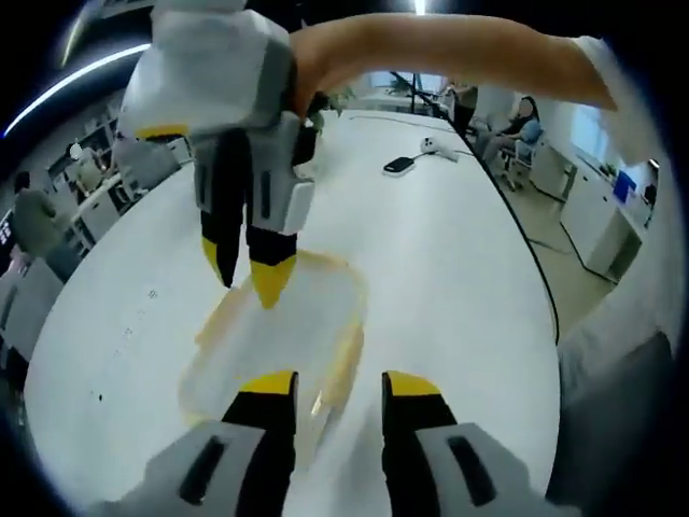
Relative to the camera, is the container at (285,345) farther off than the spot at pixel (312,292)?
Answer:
No.
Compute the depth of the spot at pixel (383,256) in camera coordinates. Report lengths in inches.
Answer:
I'd say 12 inches.
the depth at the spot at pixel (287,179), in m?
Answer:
0.10 meters, roughly.
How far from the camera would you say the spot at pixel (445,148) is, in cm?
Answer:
The depth is 60 centimeters.
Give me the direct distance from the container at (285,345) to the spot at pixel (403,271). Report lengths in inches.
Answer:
They're about 7 inches apart.
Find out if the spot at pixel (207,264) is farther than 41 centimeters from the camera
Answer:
No.
